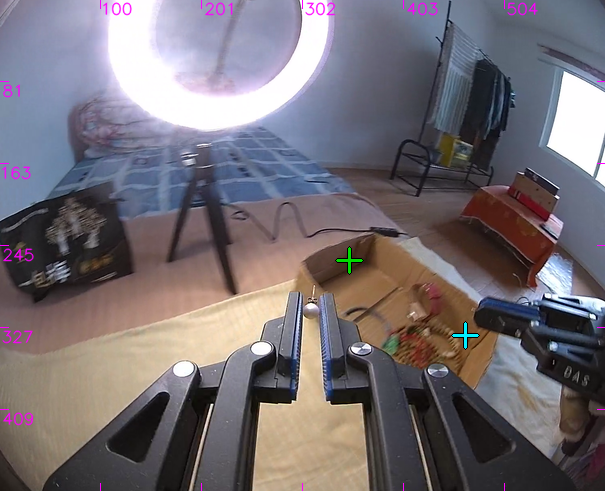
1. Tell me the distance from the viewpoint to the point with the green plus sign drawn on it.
0.391 m
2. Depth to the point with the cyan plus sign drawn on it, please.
0.301 m
